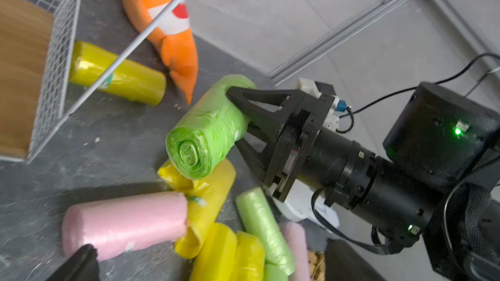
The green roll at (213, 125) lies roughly 14.8 cm from the fingertips.
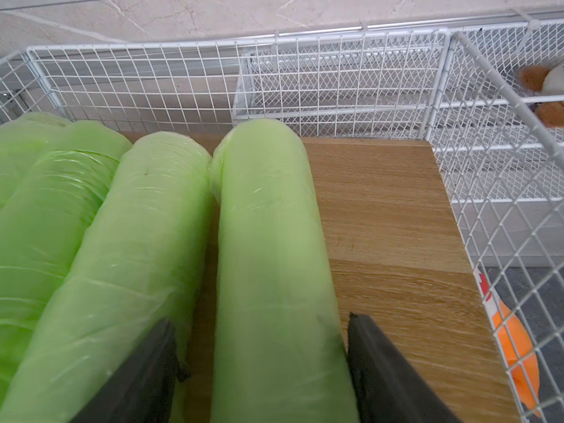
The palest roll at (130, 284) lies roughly 4.7 cm from the fingertips.
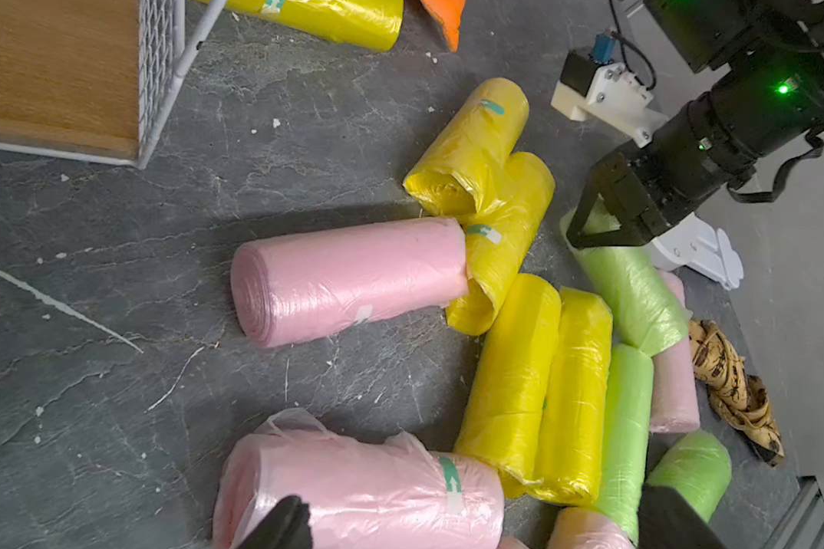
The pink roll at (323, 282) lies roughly 17.8 cm from the fingertips.
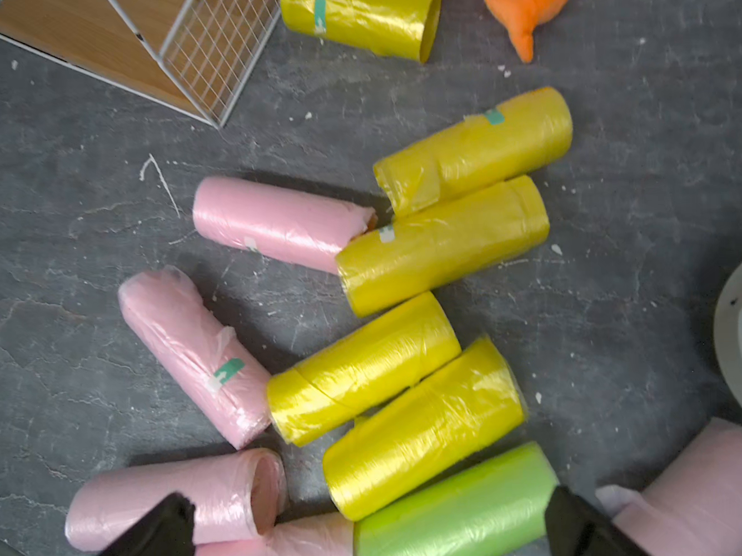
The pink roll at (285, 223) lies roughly 21.5 cm from the fingertips.
